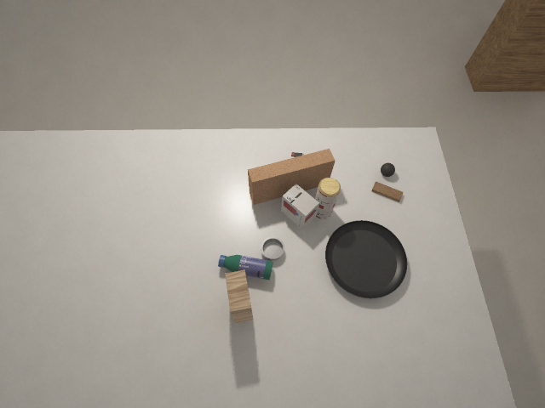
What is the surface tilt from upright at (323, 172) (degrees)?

0 deg

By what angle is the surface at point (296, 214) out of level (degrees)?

89 deg

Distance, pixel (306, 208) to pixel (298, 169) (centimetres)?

10.0 cm

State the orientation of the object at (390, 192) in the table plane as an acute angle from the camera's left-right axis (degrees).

25 deg

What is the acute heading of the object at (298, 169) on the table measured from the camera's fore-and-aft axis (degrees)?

70 deg

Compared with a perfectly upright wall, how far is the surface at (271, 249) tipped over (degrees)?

90 deg

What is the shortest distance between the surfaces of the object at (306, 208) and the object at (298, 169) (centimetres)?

1.5 cm

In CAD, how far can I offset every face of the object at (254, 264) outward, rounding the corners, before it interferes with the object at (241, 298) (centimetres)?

1.8 cm

